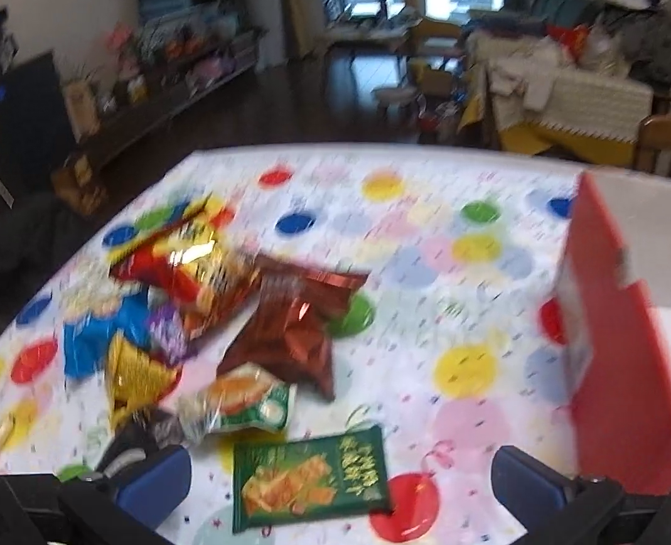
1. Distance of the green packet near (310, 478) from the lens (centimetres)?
22.4
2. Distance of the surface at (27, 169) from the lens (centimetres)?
181.1
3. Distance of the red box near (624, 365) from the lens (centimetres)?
18.3
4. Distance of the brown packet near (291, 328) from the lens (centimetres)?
27.1
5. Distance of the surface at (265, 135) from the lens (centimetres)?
271.1
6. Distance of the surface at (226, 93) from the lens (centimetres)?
365.5
